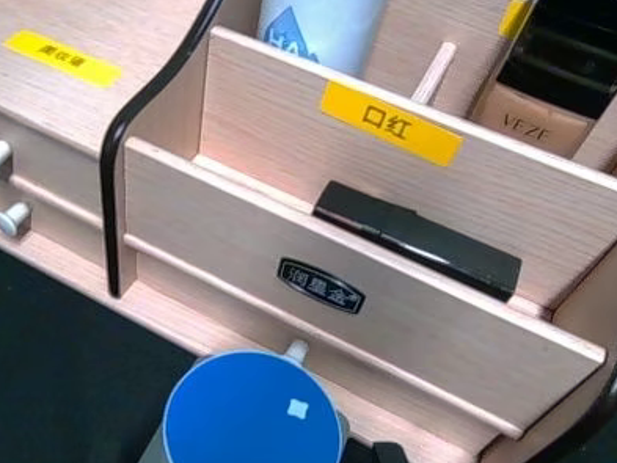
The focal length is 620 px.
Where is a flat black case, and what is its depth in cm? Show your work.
Location: (418, 240)
Edges: (321, 195), (517, 283)
Span in pixels = sqrt((517 - 321)^2 + (283 - 195)^2) = 215 px
Actual span ≈ 7.6 cm
Distance from the camera = focal length * actual span / span in pixels = 620 * 7.6 / 215 = 21.9 cm
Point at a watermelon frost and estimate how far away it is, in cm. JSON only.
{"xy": [245, 460], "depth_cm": 17.8}
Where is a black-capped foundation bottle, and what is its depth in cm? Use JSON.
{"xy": [575, 40], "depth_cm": 19.7}
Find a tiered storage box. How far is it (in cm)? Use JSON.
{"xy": [98, 8], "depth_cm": 27.0}
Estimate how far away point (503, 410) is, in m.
0.20
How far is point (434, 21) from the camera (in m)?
0.24
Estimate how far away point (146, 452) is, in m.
0.20
